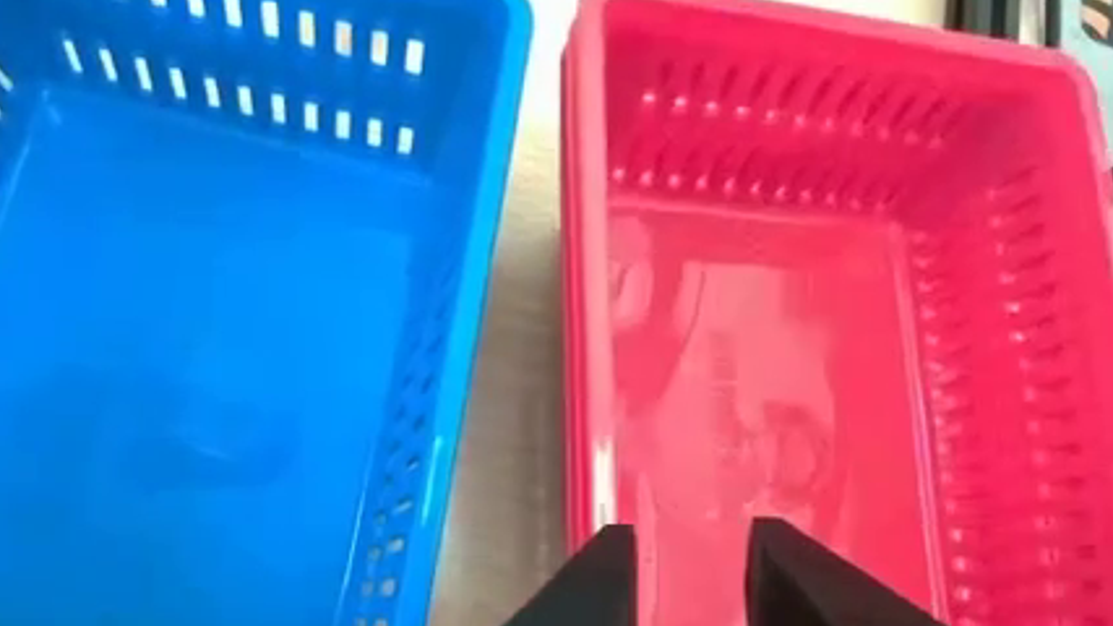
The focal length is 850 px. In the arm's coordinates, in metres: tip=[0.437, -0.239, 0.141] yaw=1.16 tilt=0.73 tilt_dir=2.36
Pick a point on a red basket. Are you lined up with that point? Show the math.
Red basket: pixel (858, 332)
Spot straight below the gripper: (527, 609)
Gap right in the picture ≈ 0.087 m
Gap up in the picture ≈ 0.075 m
Picture right, in the arm's axes = (cos(yaw), sin(yaw)) = (cos(1.16), sin(1.16)) = (0.399, 0.917)
Picture up, in the arm's axes = (-sin(yaw), cos(yaw)) = (-0.917, 0.399)
Move = gap right * picture right + gap up * picture up = 0.087 * (0.399, 0.917) + 0.075 * (-0.917, 0.399) = (-0.034, 0.110) m
Target = tip + move = (0.437, -0.239) + (-0.034, 0.110) = (0.403, -0.129) m
Distance to move = sqrt((-0.034)^2 + 0.110^2) = 0.115 m
Lined up (within 0.02 m)? 0.115 >= 0.02, so no
